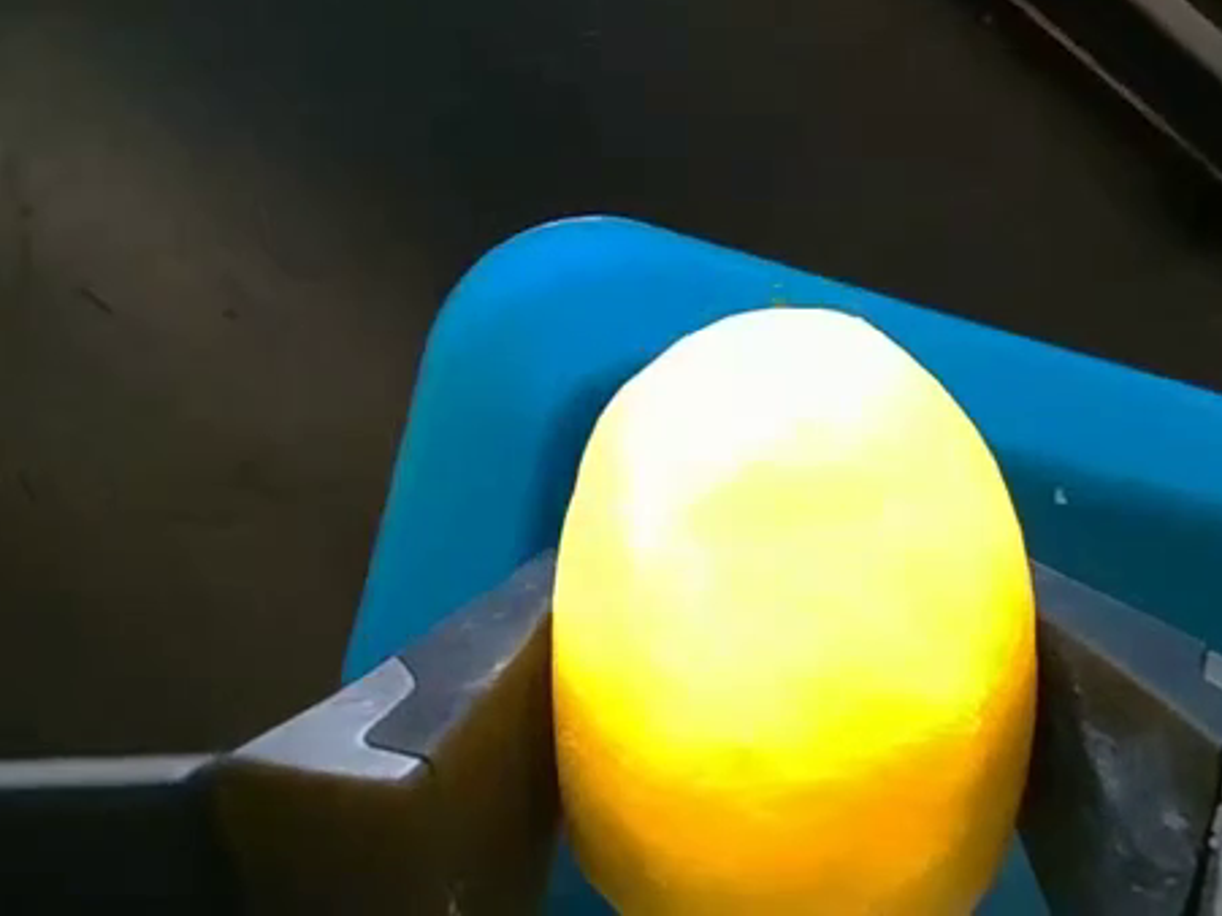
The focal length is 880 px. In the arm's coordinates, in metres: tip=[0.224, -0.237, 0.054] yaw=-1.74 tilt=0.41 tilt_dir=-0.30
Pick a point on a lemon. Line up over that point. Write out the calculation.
Lemon: at (789, 616)
Going straight down, the gripper lands at: (790, 580)
Gap right in the picture ≈ -0.004 m
Gap up in the picture ≈ 0.000 m
Picture right, in the arm's axes = (cos(yaw), sin(yaw)) = (cos(-1.74), sin(-1.74)) = (-0.168, -0.986)
Picture up, in the arm's axes = (-sin(yaw), cos(yaw)) = (0.986, -0.168)
Move = gap right · picture right + gap up · picture up = -0.004 · (-0.168, -0.986) + 0.000 · (0.986, -0.168) = (0.001, 0.004) m
Target = tip + move = (0.224, -0.237) + (0.001, 0.004) = (0.225, -0.233) m
Length of the move = √(0.001² + 0.004²) = 0.004 m
Lined up to begin with (within 0.02 m)? 0.004 < 0.02, so yes
